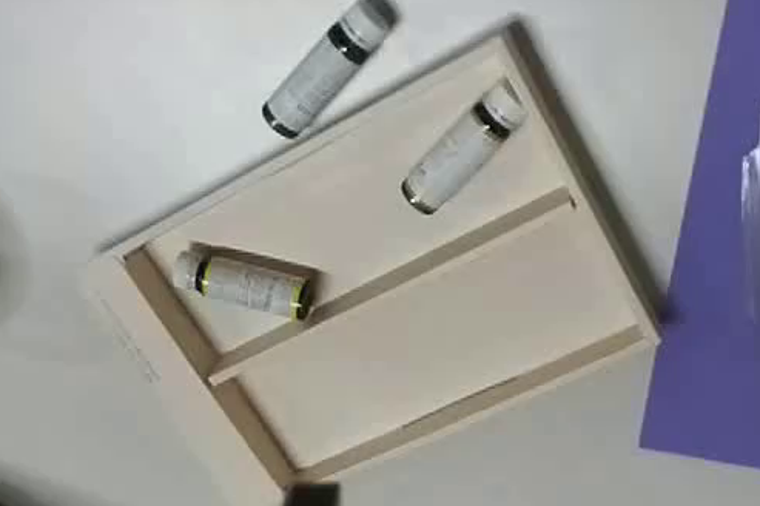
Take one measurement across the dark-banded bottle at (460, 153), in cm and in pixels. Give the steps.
Real span ≈ 7.8 cm
Endpoints: (411, 204), (517, 95)
Apparent span = √((517 − 411)² + (204 − 95)²) = 152 px
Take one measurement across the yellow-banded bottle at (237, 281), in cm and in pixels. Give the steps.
Real span ≈ 8.1 cm
Endpoints: (175, 265), (311, 301)
Apparent span = √((311 − 175)² + (301 − 265)²) = 141 px
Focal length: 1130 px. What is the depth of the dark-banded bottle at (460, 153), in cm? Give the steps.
Depth = focal length × real span ÷ apparent span = 1130 × 7.8 ÷ 152 = 58.0 cm
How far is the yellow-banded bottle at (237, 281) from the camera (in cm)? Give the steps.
Depth = focal length × real span ÷ apparent span = 1130 × 8.1 ÷ 141 = 64.9 cm
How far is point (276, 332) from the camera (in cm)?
66.1
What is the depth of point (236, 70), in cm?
60.3
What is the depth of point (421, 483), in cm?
70.4
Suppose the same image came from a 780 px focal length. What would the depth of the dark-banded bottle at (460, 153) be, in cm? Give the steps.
Depth = focal length × real span ÷ apparent span = 780 × 7.8 ÷ 152 = 40.0 cm
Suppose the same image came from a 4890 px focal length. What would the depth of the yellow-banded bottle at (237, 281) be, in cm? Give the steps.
Depth = focal length × real span ÷ apparent span = 4890 × 8.1 ÷ 141 = 280.9 cm
